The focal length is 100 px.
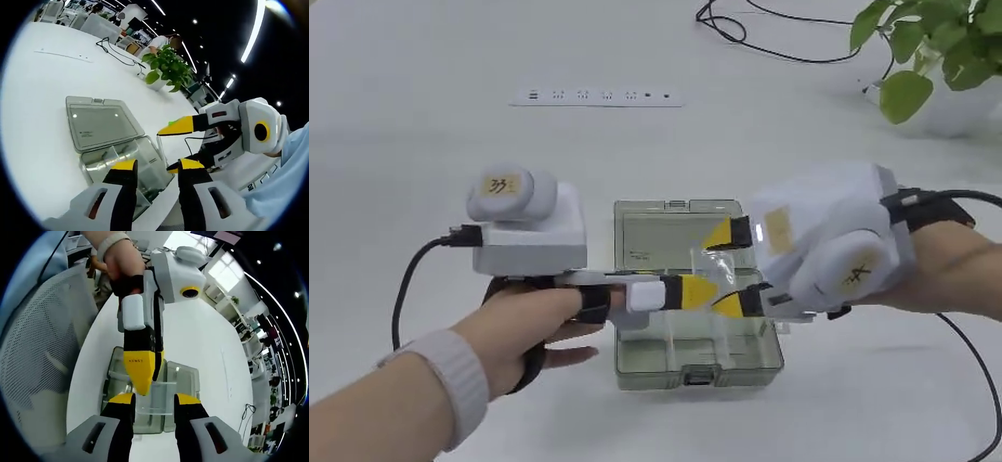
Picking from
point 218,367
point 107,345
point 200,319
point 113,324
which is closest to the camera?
point 107,345

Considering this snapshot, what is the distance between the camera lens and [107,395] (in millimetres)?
142

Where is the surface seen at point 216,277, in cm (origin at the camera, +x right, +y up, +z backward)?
(278.5, 322.5, -307.8)

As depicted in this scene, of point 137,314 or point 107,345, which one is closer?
point 137,314

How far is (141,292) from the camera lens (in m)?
0.087

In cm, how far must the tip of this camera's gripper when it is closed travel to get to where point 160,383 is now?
6.9

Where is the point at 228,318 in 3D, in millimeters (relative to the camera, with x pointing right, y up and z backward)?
(2807, 1150, -2991)

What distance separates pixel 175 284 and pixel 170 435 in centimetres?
30.2

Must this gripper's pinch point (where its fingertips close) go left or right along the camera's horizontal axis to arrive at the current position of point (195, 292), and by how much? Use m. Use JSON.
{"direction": "right", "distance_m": 0.048}

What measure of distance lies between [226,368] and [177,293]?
1.553 feet

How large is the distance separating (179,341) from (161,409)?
0.745 ft

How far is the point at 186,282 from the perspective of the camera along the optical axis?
96 millimetres

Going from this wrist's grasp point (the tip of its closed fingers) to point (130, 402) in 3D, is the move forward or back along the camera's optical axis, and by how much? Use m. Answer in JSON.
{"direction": "back", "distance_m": 0.042}

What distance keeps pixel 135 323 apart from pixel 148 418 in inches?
8.06

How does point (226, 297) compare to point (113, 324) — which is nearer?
point (113, 324)

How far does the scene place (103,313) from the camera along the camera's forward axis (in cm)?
25.8

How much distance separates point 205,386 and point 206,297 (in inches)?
170.30

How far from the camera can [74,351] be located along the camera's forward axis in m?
0.198

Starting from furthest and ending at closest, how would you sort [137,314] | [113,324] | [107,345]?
[113,324] > [107,345] > [137,314]

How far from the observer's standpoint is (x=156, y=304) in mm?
138

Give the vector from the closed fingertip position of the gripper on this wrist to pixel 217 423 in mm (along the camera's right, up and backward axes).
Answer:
(40, 9, 78)

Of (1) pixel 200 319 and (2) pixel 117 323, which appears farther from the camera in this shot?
(1) pixel 200 319

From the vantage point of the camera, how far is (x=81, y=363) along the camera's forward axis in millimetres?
178

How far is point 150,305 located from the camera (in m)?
0.094

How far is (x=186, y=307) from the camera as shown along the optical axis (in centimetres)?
48.6

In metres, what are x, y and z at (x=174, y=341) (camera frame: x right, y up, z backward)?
(0.062, 0.022, -0.324)

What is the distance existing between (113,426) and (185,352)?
1.009 ft
